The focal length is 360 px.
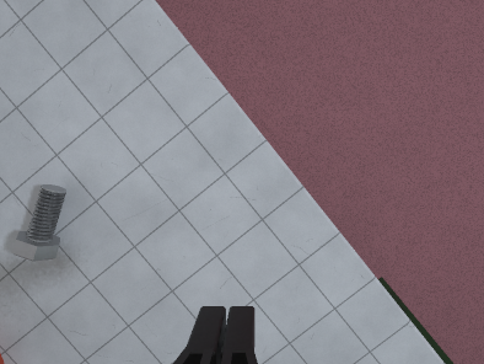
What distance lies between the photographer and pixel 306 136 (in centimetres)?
94.3

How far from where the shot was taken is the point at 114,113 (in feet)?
0.855

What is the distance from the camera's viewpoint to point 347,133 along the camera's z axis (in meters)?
0.931

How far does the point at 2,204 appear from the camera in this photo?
275 millimetres

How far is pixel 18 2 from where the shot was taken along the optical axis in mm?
261

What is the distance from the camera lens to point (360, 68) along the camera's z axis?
913 mm

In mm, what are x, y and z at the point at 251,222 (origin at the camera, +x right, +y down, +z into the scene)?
(8, 28, 257)

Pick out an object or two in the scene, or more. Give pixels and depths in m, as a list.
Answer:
- bolt [42,227]: 0.253 m

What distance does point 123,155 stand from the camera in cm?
26.2

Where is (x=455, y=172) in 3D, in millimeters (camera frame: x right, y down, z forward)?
(578, -26, 909)

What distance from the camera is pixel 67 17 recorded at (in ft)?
0.847
